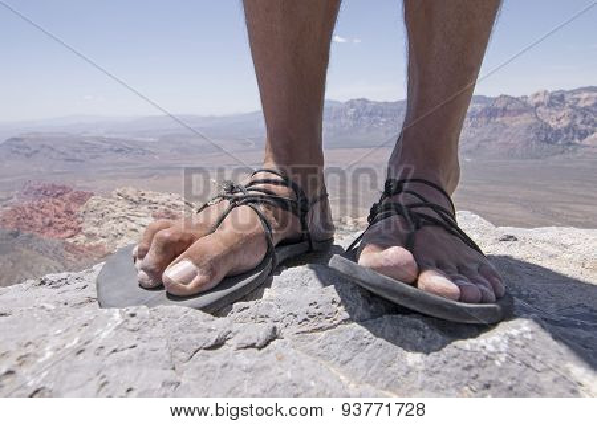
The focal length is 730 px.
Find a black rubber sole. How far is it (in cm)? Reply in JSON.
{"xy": [210, 301], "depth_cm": 66.3}
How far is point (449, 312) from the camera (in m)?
0.614
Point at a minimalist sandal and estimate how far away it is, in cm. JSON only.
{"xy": [230, 286], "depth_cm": 68.8}
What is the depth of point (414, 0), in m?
0.758
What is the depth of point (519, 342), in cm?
60.1
